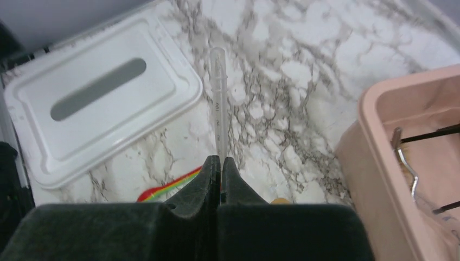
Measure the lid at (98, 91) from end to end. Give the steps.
True size ≈ 28.9 cm
Endpoints: (19, 140), (175, 45)
Size in the image = √((175 − 19)² + (140 − 45)²) = 183 px
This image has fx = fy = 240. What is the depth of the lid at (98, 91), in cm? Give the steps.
Distance = focal length × true size ÷ size in the image = 240 × 28.9 ÷ 183 = 37.9 cm
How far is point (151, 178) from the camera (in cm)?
34.8
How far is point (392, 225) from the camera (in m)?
0.224
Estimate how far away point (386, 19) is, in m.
0.415
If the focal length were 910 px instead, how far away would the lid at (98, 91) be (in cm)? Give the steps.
Distance = focal length × true size ÷ size in the image = 910 × 28.9 ÷ 183 = 143.7 cm
